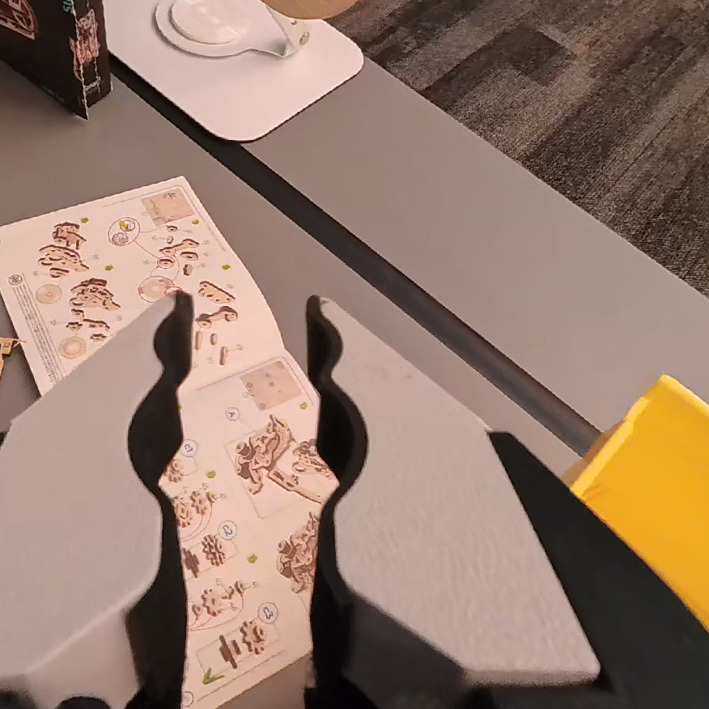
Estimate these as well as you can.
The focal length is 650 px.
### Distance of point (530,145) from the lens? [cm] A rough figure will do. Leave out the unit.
168

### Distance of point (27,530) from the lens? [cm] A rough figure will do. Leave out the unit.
7

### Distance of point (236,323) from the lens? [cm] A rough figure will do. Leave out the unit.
38

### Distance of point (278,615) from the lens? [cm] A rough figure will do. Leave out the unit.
32

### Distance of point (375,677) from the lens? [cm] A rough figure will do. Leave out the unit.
7

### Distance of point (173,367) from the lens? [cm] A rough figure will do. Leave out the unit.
11

